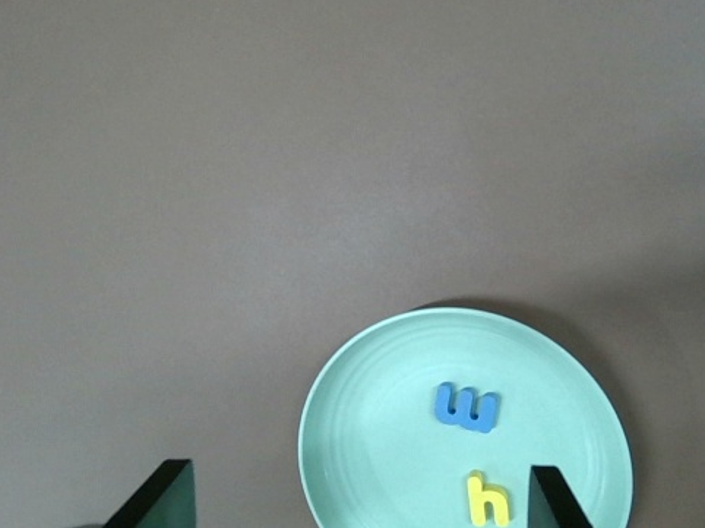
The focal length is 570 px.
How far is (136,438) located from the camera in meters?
0.436

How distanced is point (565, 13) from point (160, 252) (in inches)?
11.88

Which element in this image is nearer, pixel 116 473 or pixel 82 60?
pixel 82 60

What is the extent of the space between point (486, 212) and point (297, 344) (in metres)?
0.152

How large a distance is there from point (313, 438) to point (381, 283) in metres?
0.109

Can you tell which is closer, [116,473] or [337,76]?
[337,76]

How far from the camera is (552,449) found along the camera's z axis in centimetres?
32.8

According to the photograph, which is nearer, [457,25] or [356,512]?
[457,25]

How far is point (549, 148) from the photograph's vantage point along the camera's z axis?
12.41 inches

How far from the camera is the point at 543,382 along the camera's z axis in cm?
32.5

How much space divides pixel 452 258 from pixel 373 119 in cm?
9.7

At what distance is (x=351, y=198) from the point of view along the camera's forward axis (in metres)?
0.358

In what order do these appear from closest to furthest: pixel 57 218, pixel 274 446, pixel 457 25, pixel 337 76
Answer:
pixel 457 25 → pixel 337 76 → pixel 274 446 → pixel 57 218

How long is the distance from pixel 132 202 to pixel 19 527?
298 mm

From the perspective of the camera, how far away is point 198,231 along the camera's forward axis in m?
0.398

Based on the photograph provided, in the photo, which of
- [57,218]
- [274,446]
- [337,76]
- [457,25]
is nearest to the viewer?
[457,25]

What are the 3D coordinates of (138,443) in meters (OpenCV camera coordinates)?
(-0.161, 0.136, 0.437)

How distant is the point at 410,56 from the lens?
336 millimetres

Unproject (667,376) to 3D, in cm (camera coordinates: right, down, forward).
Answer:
(17.9, 6.4, 30.6)

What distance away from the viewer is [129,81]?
1.322ft

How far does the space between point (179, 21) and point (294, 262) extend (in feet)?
0.578

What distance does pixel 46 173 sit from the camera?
436 mm

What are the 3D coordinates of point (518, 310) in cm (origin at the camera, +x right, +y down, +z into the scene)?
(9.9, 2.8, 33.1)
